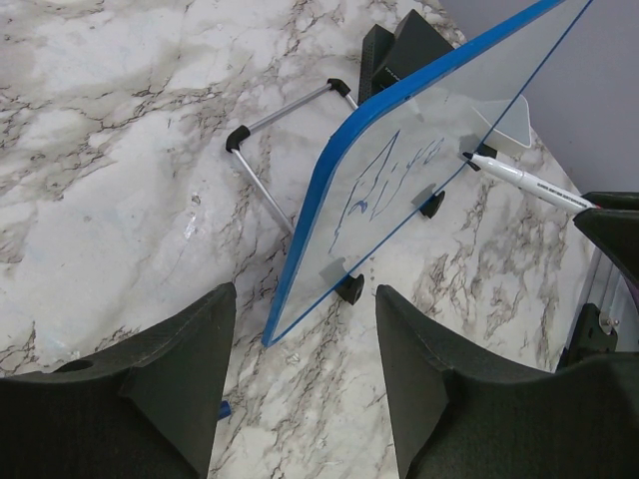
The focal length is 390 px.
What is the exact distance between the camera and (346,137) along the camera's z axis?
116 mm

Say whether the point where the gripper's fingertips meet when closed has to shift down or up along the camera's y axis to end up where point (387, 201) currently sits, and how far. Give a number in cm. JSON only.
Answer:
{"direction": "up", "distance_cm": 4.5}

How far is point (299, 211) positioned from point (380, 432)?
0.202m

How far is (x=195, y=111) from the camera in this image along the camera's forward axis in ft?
1.038

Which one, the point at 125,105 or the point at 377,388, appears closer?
the point at 125,105

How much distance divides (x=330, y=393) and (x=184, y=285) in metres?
0.144

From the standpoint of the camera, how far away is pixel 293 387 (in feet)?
0.992

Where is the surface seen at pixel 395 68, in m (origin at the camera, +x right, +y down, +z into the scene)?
(0.071, -0.172, 0.379)

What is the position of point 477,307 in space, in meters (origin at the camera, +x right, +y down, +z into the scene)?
(0.169, 0.069, 0.424)

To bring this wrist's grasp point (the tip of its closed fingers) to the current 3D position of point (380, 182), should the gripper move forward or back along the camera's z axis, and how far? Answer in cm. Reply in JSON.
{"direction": "forward", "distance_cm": 3.6}

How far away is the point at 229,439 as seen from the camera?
27.1 centimetres

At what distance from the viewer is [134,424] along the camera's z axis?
0.227ft

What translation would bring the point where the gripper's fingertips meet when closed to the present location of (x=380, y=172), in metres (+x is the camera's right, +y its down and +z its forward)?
(0.032, -0.051, 0.023)

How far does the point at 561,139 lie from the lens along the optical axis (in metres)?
0.596

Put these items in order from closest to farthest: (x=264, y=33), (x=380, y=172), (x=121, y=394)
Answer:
(x=121, y=394)
(x=380, y=172)
(x=264, y=33)

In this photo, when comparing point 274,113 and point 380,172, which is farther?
point 274,113

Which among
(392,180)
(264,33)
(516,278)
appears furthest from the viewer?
(516,278)

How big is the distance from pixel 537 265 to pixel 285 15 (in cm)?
41.9

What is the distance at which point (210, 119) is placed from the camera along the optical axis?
321 millimetres

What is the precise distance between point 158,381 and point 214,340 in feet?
0.129

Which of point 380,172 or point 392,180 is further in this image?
point 392,180

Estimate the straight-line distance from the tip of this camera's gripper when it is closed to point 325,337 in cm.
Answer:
18.7

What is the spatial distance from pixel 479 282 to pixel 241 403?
0.290 meters

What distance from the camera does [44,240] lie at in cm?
24.5

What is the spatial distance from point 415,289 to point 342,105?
0.200 meters

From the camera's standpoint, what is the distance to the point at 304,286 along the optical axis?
222 mm

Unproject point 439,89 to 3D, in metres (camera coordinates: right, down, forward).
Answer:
(0.044, -0.059, 0.147)
